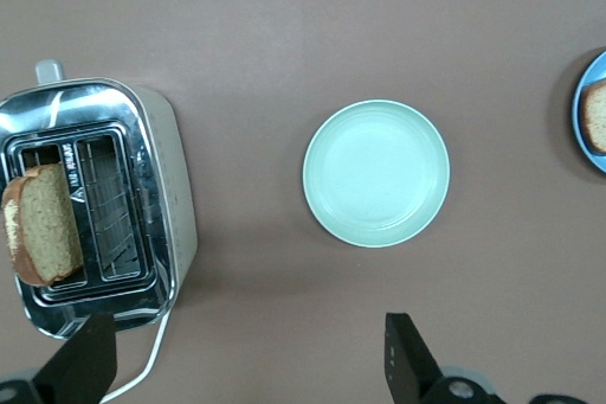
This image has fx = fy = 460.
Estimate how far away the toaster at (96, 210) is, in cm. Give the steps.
Physical size ≈ 24.1 cm
Edges: (74, 79), (116, 327)
Apparent size = √((116 − 74)² + (327 − 79)²) = 252 px
Depth = focal length × physical size / apparent size = 460 × 24.1 / 252 = 44.0 cm
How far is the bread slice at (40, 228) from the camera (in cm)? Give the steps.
Physical size ≈ 10.4 cm
Edges: (29, 170), (51, 282)
Apparent size = √((51 − 29)² + (282 − 170)²) = 114 px
Depth = focal length × physical size / apparent size = 460 × 10.4 / 114 = 42.0 cm
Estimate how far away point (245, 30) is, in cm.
60.9
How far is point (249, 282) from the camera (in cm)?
63.7
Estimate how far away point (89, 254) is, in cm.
43.7
